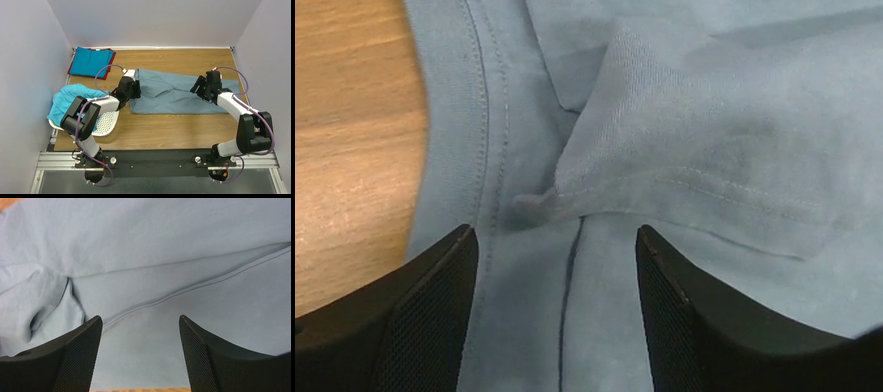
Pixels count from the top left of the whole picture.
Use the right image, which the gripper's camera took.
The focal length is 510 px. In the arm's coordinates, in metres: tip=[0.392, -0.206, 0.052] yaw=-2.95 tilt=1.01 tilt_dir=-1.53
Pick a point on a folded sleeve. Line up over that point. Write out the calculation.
Folded sleeve: at (716, 144)
Where the gripper would land: (535, 238)
Error right in the image ≈ 0.050 m
Error up in the image ≈ 0.028 m
Image right, in the arm's axes = (cos(yaw), sin(yaw)) = (cos(-2.95), sin(-2.95)) = (-0.982, -0.190)
Image up, in the arm's axes = (-sin(yaw), cos(yaw)) = (0.190, -0.982)
Move = error right × image right + error up × image up = 0.050 × (-0.982, -0.190) + 0.028 × (0.190, -0.982) = (-0.044, -0.037) m
New position = tip + move = (0.392, -0.206) + (-0.044, -0.037) = (0.348, -0.243) m
Distance to move = √((-0.044)² + (-0.037)²) = 0.057 m
Already lined up (within 0.02 m)? 0.057 ≥ 0.02, so no
